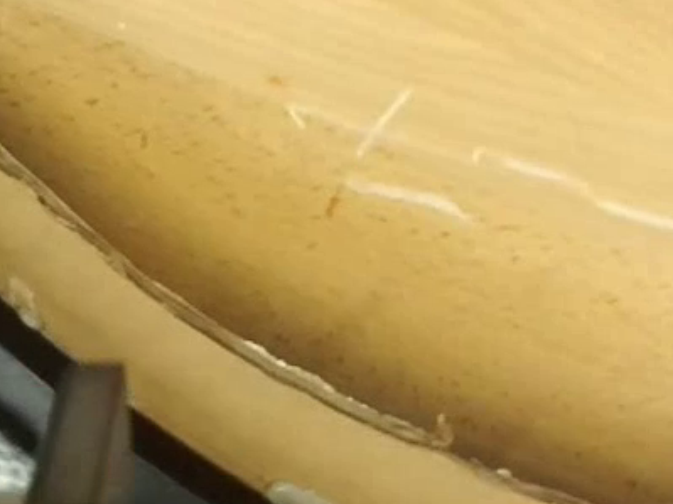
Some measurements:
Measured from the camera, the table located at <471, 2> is 38.9 cm away.
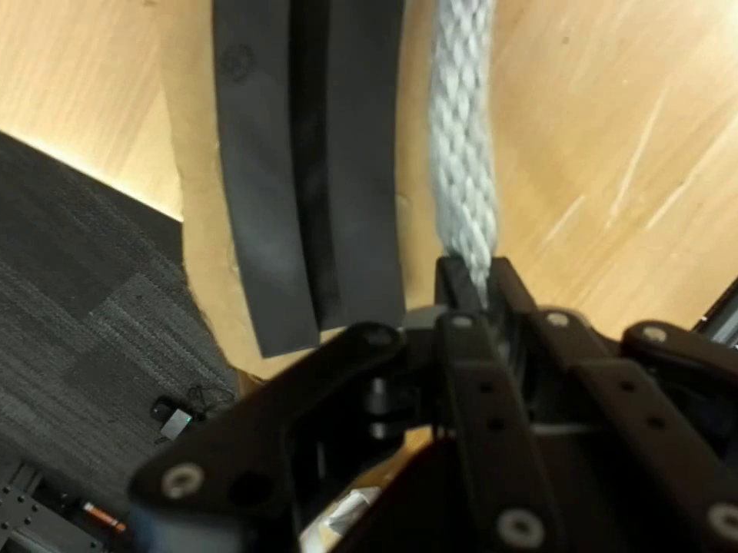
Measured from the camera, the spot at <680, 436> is 8.2 cm away.
